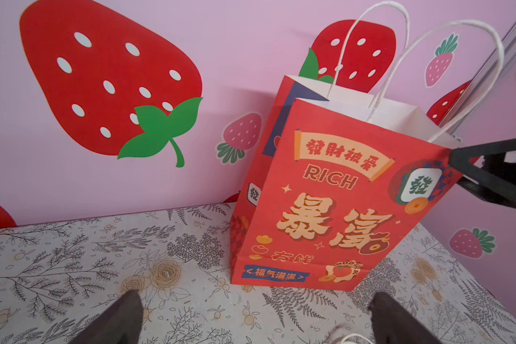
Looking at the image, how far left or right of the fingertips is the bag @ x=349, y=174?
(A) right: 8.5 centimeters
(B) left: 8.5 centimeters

A

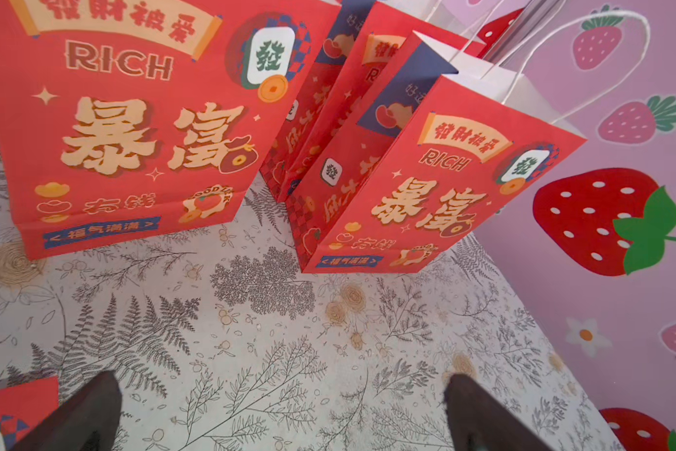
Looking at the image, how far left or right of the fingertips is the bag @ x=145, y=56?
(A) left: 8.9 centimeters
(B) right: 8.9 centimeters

A

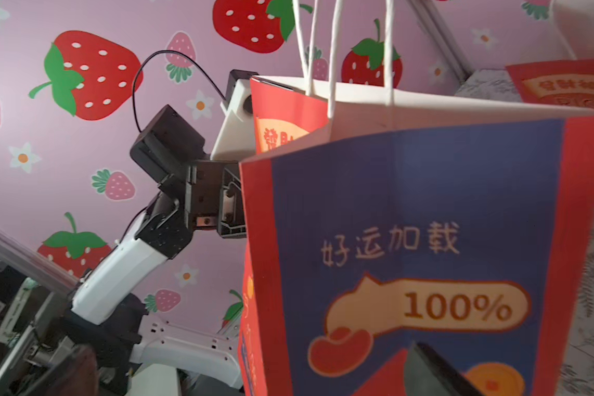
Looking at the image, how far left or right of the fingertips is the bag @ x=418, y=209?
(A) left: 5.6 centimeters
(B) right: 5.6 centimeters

B

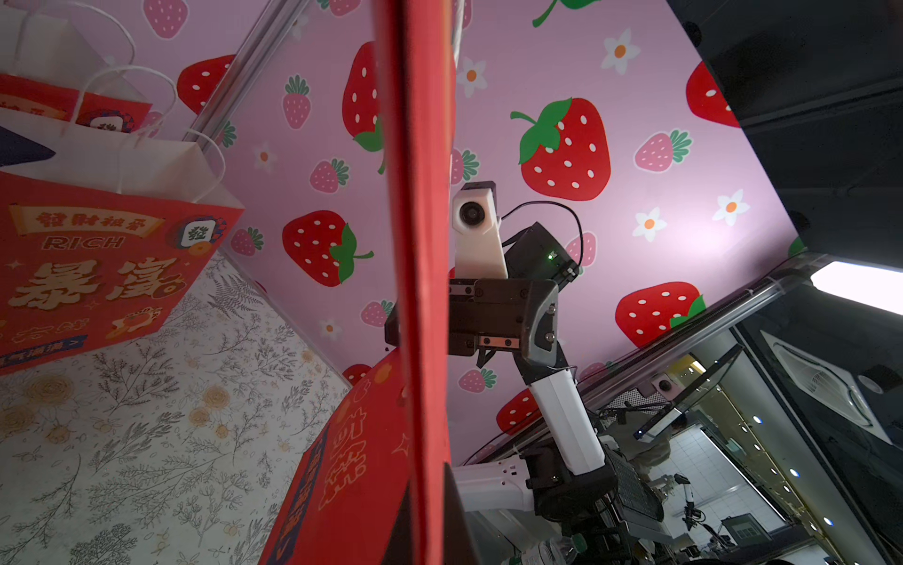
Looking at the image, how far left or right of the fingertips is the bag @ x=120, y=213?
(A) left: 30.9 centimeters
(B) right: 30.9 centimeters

A

